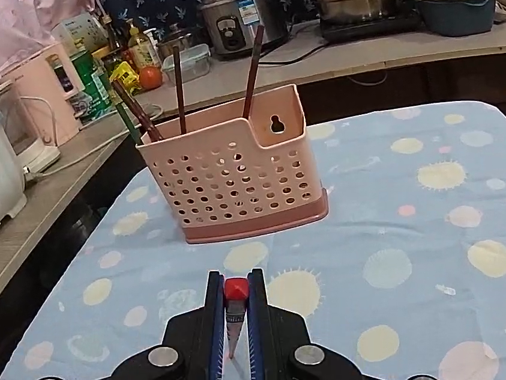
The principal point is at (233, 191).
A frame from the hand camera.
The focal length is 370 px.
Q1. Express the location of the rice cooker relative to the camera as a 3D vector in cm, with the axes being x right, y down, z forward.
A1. (1.2, -52.1, 100.2)

